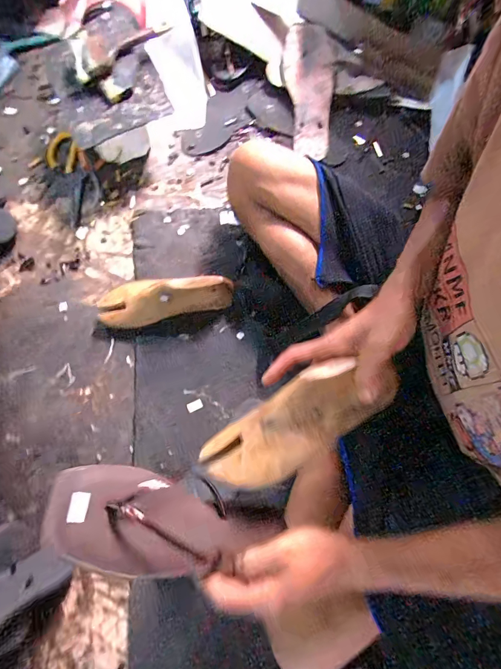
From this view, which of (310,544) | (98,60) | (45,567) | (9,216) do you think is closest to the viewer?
(310,544)

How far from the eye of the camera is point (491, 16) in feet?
2.177

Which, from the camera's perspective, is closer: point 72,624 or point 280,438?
point 280,438

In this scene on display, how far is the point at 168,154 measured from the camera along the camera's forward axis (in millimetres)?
690

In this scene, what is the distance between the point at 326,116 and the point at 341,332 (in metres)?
0.541

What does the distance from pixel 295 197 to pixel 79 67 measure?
443 millimetres

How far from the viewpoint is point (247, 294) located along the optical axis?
22.02 inches

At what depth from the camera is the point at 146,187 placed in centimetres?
66.4

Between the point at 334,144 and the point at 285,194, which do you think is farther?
the point at 334,144

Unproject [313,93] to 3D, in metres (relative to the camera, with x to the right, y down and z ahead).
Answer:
(0.123, -0.473, 0.679)

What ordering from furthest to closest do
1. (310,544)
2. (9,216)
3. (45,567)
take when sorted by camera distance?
1. (9,216)
2. (45,567)
3. (310,544)

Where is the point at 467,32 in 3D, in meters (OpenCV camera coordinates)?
(0.423, -0.588, 0.679)

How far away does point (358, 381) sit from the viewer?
34.2cm

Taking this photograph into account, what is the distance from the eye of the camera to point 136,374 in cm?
58.8

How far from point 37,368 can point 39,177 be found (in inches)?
15.33

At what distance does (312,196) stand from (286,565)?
1.489ft

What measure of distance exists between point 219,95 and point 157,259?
0.381 meters

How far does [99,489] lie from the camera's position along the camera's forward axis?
31.9 centimetres

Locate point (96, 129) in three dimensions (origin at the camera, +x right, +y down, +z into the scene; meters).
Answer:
(-0.257, -0.340, 0.571)

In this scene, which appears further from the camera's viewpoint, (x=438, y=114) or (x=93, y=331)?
(x=438, y=114)

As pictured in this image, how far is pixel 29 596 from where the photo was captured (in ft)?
1.475

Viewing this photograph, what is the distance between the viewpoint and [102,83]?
0.590 meters

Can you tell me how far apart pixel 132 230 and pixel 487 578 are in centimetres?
68.5
